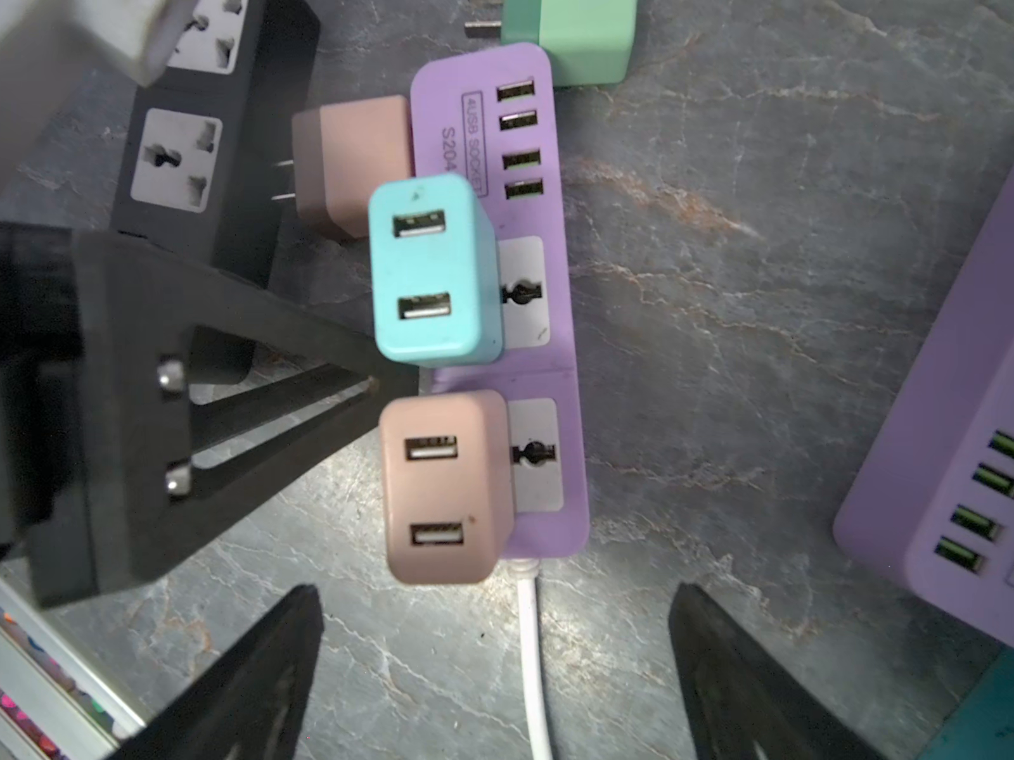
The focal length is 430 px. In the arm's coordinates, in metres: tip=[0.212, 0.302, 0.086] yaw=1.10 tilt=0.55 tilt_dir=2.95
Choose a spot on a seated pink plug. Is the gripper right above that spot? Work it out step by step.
Seated pink plug: at (442, 486)
Where the gripper would land: (511, 540)
Offset right in the image ≈ -0.010 m
Offset up in the image ≈ 0.025 m
Image right, in the arm's axes = (cos(yaw), sin(yaw)) = (cos(1.10), sin(1.10)) = (0.454, 0.891)
Image up, in the arm's axes = (-sin(yaw), cos(yaw)) = (-0.891, 0.454)
Move = offset right * image right + offset up * image up = -0.010 * (0.454, 0.891) + 0.025 * (-0.891, 0.454) = (-0.027, 0.002) m
Goal = tip + move = (0.212, 0.302) + (-0.027, 0.002) = (0.185, 0.304) m
Length of the move = sqrt((-0.027)^2 + 0.002^2) = 0.027 m
Lined up (within 0.02 m)? 0.027 >= 0.02, so no
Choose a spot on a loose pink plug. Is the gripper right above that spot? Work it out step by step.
Loose pink plug: at (353, 165)
Where the gripper would land: (511, 540)
Offset right in the image ≈ -0.056 m
Offset up in the image ≈ 0.122 m
Image right, in the arm's axes = (cos(yaw), sin(yaw)) = (cos(1.10), sin(1.10)) = (0.454, 0.891)
Image up, in the arm's axes = (-sin(yaw), cos(yaw)) = (-0.891, 0.454)
Move = offset right * image right + offset up * image up = -0.056 * (0.454, 0.891) + 0.122 * (-0.891, 0.454) = (-0.134, 0.005) m
Goal = tip + move = (0.212, 0.302) + (-0.134, 0.005) = (0.078, 0.307) m
Length of the move = sqrt((-0.134)^2 + 0.005^2) = 0.134 m
Lined up (within 0.02 m)? 0.134 >= 0.02, so no
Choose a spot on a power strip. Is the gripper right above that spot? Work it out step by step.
Power strip: at (564, 375)
Where the gripper would land: (511, 540)
Offset right in the image ≈ 0.018 m
Offset up in the image ≈ 0.050 m
Image right, in the arm's axes = (cos(yaw), sin(yaw)) = (cos(1.10), sin(1.10)) = (0.454, 0.891)
Image up, in the arm's axes = (-sin(yaw), cos(yaw)) = (-0.891, 0.454)
Move = offset right * image right + offset up * image up = 0.018 * (0.454, 0.891) + 0.050 * (-0.891, 0.454) = (-0.036, 0.039) m
Goal = tip + move = (0.212, 0.302) + (-0.036, 0.039) = (0.176, 0.341) m
Length of the move = sqrt((-0.036)^2 + 0.039^2) = 0.053 m
Lined up (within 0.02 m)? 0.053 >= 0.02, so no
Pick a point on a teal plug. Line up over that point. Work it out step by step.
Teal plug: at (432, 270)
Where the gripper would land: (511, 540)
Offset right in the image ≈ -0.012 m
Offset up in the image ≈ 0.071 m
Image right, in the arm's axes = (cos(yaw), sin(yaw)) = (cos(1.10), sin(1.10)) = (0.454, 0.891)
Image up, in the arm's axes = (-sin(yaw), cos(yaw)) = (-0.891, 0.454)
Move = offset right * image right + offset up * image up = -0.012 * (0.454, 0.891) + 0.071 * (-0.891, 0.454) = (-0.069, 0.022) m
Goal = tip + move = (0.212, 0.302) + (-0.069, 0.022) = (0.143, 0.324) m
Length of the move = sqrt((-0.069)^2 + 0.022^2) = 0.072 m
Lined up to begin with (within 0.02 m)? 0.072 >= 0.02, so no
